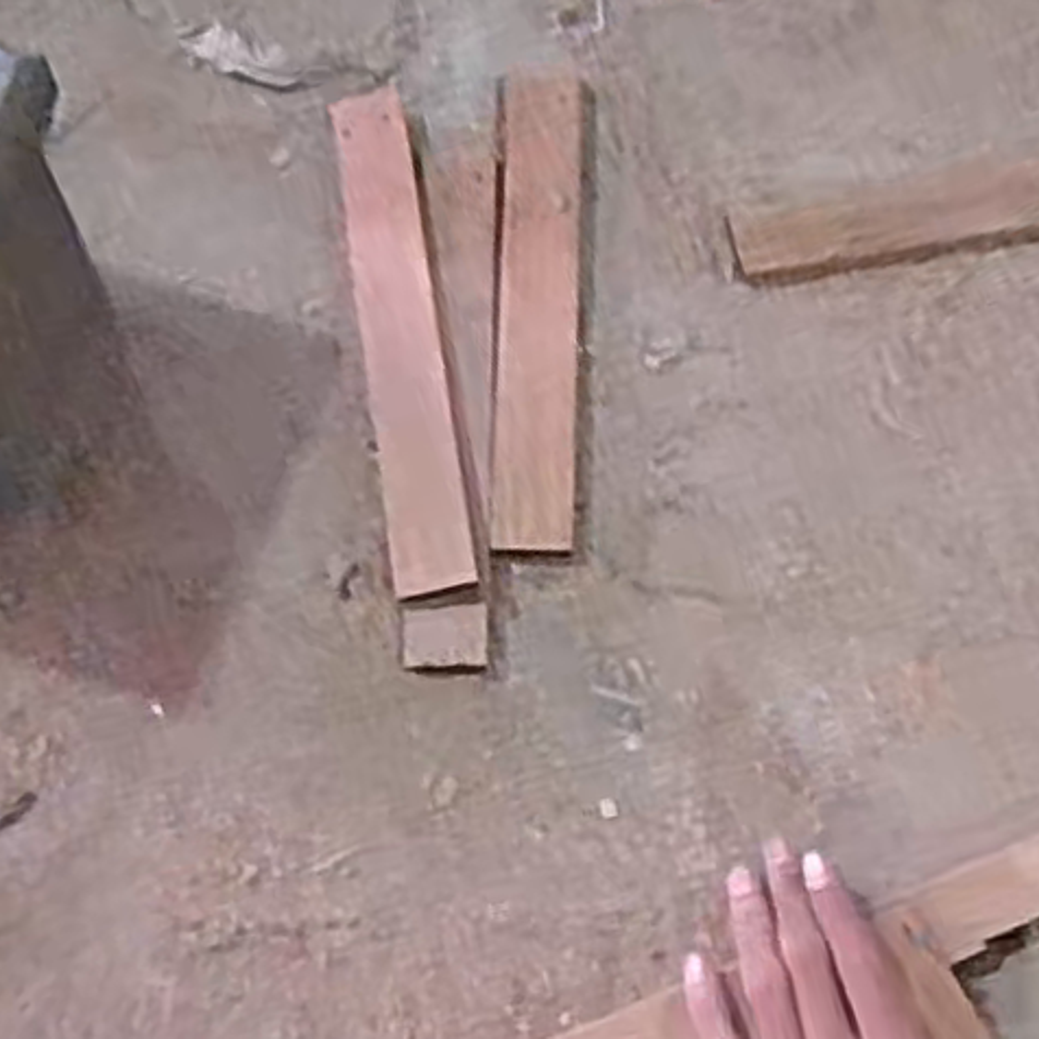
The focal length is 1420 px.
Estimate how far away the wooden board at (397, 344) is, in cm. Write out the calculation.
Endpoints: (358, 95), (439, 595)
Physical span ≈ 22.9 cm
Apparent span = √((439 − 358)² + (595 − 95)²) = 507 px
Depth = focal length × physical span / apparent span = 1420 × 22.9 / 507 = 64.1 cm
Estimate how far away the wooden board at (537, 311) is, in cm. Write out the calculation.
Endpoints: (546, 73), (531, 553)
Physical span ≈ 22.1 cm
Apparent span = √((546 − 531)² + (553 − 73)²) = 480 px
Depth = focal length × physical span / apparent span = 1420 × 22.1 / 480 = 65.4 cm
